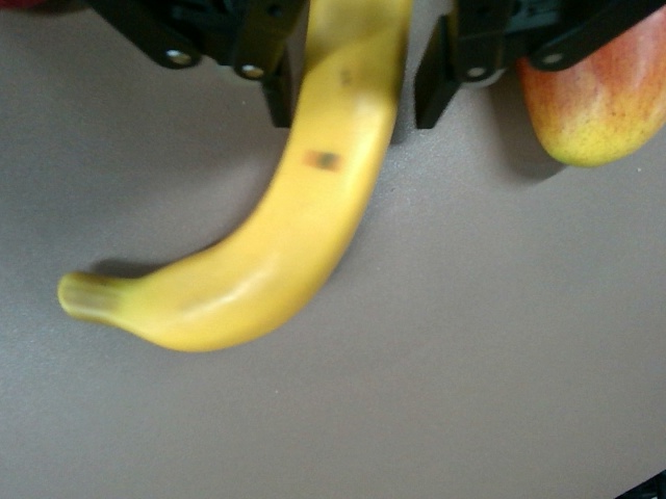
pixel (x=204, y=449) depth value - 17.5 centimeters.
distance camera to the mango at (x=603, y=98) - 14.1 centimeters.
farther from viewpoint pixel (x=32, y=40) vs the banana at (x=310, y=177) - Pixel (x=32, y=40).
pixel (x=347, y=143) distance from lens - 13.1 centimeters.
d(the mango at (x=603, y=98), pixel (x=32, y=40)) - 21.1 centimeters.
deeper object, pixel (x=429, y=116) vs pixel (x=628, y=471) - Pixel (x=628, y=471).
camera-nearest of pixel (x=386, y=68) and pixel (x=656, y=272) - Pixel (x=386, y=68).
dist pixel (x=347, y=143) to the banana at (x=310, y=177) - 1.6 centimeters.
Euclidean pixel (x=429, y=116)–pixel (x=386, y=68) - 2.8 centimeters.
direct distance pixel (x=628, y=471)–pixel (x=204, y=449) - 21.3 centimeters.
